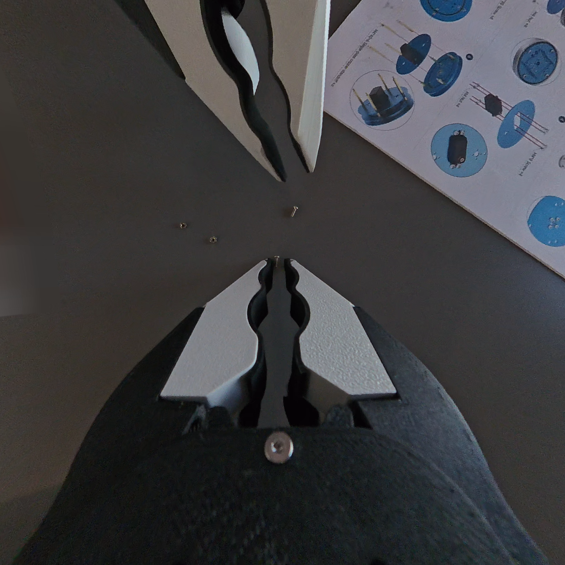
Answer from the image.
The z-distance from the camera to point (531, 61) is 175 mm.
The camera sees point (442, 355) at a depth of 153 mm.
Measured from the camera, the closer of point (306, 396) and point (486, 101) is point (306, 396).
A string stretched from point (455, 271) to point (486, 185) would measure 66 mm.
